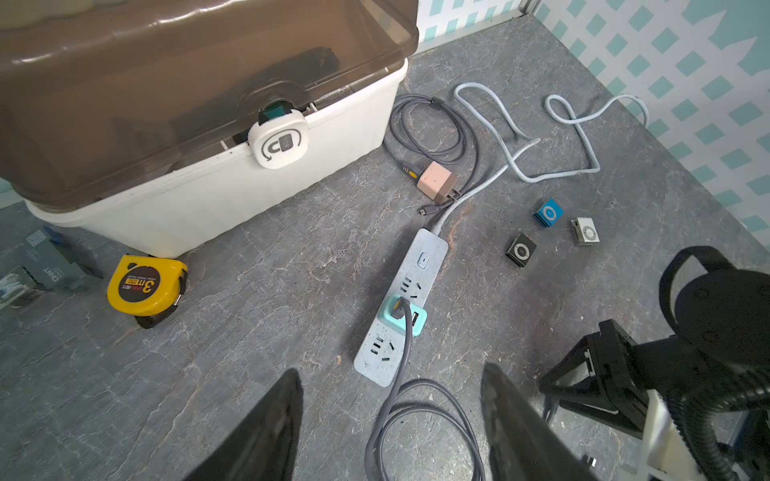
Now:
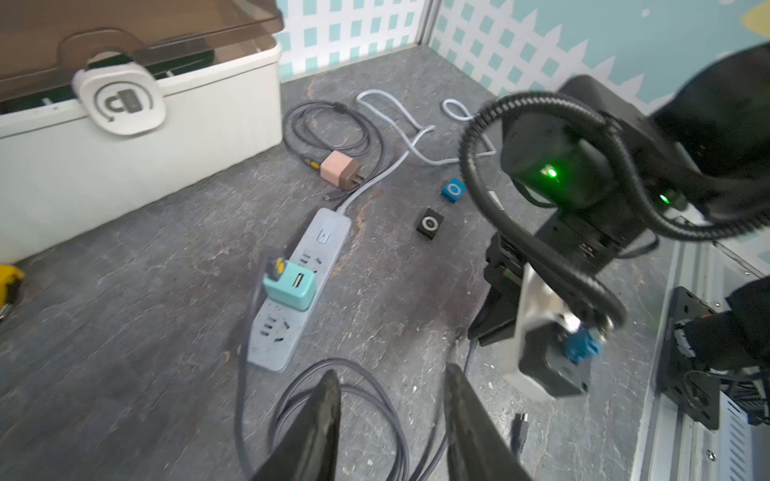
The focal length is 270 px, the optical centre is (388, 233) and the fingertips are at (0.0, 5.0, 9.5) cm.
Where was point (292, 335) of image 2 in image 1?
[396, 356]
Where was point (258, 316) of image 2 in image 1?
[369, 335]
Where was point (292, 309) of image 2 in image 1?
[397, 332]
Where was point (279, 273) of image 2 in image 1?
[399, 313]
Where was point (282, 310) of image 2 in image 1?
[388, 331]
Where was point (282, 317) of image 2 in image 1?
[388, 338]
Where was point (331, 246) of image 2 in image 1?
[430, 271]
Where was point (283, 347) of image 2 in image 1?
[389, 367]
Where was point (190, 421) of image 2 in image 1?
[314, 410]
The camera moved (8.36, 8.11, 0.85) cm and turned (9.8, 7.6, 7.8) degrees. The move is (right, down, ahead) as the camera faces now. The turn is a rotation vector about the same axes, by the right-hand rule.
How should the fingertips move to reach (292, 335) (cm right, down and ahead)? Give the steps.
In image 1: (396, 356)
Lens distortion: small
With the camera's turn undone = (396, 356) rotated by (-9.8, -7.6, -7.8) degrees = (381, 417)
Disparity in x = 381 - 292 = 89 px
Pixels from centre = 381 - 388 = -7 px
Depth = (focal length * move right - pixels from centre * move ahead) / disparity = (270 * 8.36 - (-7) * 0.85) / 89 = (2257.2 - (-5.95)) / 89 = 2263.15 / 89 = 25.4 cm
Right of the camera: about -9.2 cm
Down from the camera: about 9.1 cm
Offset = (right, down, depth) - fingertips = (-9.2, 9.1, 25.4) - (0.0, 5.0, 9.5) = (-9.2, 4.1, 15.9) cm
Is that point where the fingertips would close? no
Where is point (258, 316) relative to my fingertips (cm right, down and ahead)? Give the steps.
In image 1: (369, 335)
Lens distortion: small
With the camera's turn undone = (369, 335) rotated by (-9.8, -7.6, -7.8) degrees = (348, 399)
Disparity in x = 348 - 258 = 90 px
Pixels from centre = 348 - 388 = -40 px
Depth = (focal length * move right - pixels from centre * move ahead) / disparity = (270 * 8.36 - (-40) * 0.85) / 90 = (2257.2 - (-34)) / 90 = 2291.2 / 90 = 25.5 cm
Right of the camera: about -12.3 cm
Down from the camera: about 7.4 cm
Offset = (right, down, depth) - fingertips = (-12.3, 7.4, 25.5) - (0.0, 5.0, 9.5) = (-12.3, 2.4, 16.0) cm
Is that point where the fingertips would close? no
